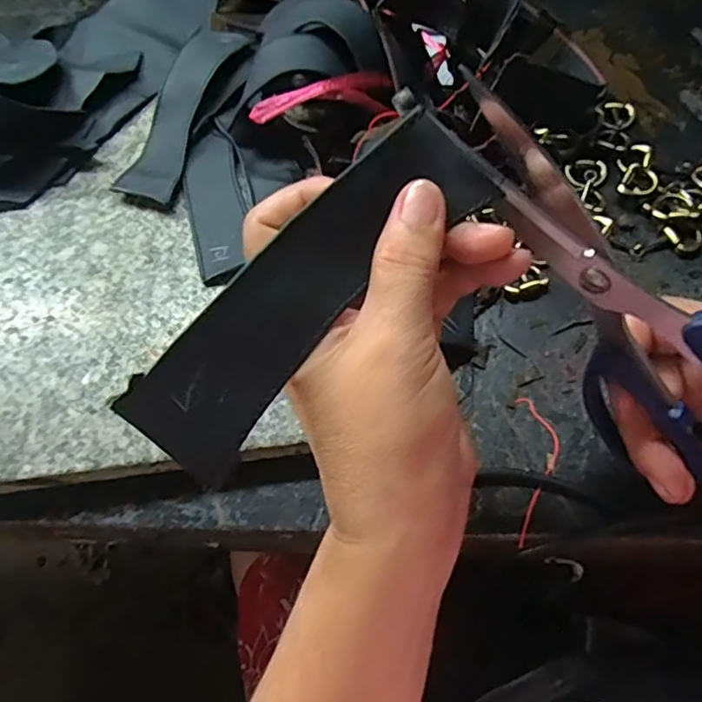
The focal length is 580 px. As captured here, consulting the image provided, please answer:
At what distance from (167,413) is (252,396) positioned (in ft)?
0.090

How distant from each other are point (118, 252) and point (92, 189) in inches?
2.08

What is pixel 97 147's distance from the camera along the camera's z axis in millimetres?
357

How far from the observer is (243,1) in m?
0.442

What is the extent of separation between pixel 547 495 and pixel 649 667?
0.134m

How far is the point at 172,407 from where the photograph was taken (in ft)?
0.569

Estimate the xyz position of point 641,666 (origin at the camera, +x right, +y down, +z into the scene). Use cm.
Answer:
(15.9, 17.3, 31.8)

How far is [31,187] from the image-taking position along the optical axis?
34.6cm

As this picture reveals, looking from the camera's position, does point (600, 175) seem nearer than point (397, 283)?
No

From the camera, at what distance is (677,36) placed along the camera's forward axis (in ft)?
1.349

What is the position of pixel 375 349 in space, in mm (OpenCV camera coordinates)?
(8, 0, 177)

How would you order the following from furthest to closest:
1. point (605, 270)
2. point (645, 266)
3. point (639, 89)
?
point (639, 89)
point (645, 266)
point (605, 270)

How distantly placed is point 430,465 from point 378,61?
0.255m

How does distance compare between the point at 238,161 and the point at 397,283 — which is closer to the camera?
the point at 397,283

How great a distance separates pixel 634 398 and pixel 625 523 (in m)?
0.071

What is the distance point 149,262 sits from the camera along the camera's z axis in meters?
0.324

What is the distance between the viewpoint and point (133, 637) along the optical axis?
97.8 centimetres

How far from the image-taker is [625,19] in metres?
0.421

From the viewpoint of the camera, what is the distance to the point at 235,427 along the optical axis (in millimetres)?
184

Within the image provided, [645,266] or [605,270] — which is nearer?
[605,270]

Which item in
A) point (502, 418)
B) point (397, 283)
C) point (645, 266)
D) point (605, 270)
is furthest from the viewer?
point (645, 266)

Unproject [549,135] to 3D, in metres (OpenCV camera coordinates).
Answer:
(0.125, -0.136, 0.367)

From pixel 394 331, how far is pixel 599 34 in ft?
1.191
